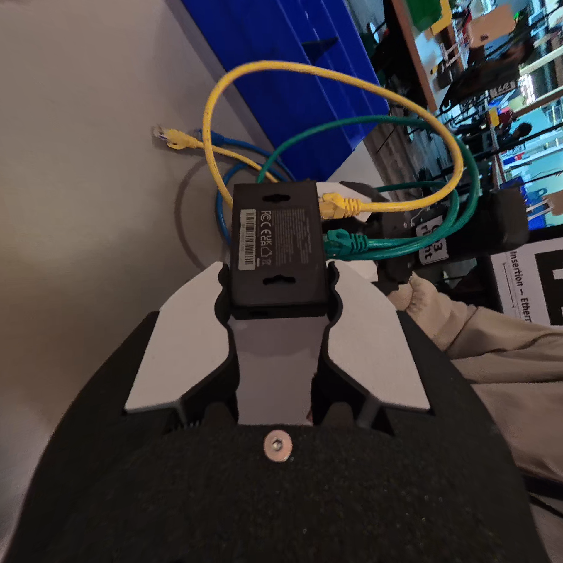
Query: How far does the camera sit from point (517, 45), in centimetres?
Result: roughly 234.3 centimeters
Query: How much extra depth does point (552, 57) have over point (417, 304), in centimetres?
Result: roughly 334.3 centimeters
Query: checking depth order, point (368, 37) or point (98, 4) nearer the camera?
Result: point (98, 4)
Query: Let me know the depth of point (171, 307). Give it in centimetres.
Result: roughly 9.2 centimeters
Query: How far off is point (166, 479) from whoever took this picture, in centimetres?
Result: roughly 4.4 centimeters
